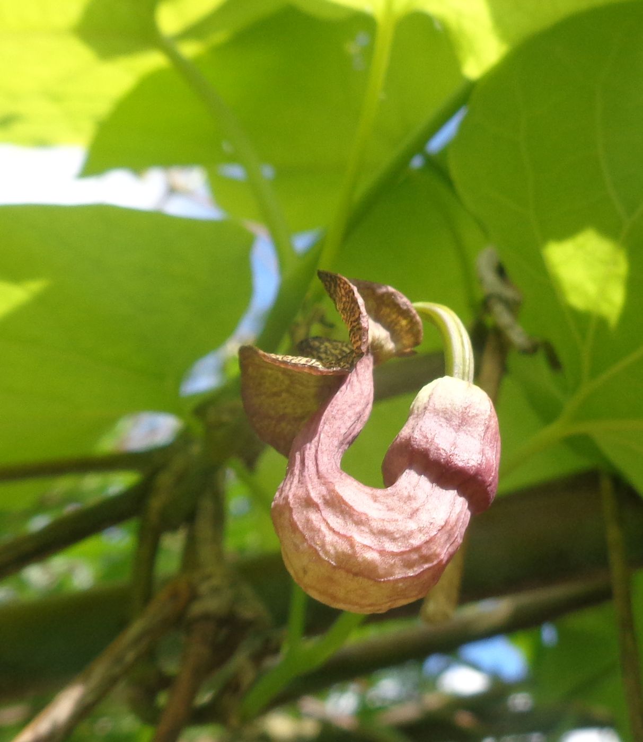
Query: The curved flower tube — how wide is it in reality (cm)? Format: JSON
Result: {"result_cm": 2.4}
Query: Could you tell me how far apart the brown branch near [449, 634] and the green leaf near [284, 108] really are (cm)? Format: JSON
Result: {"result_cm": 11.9}
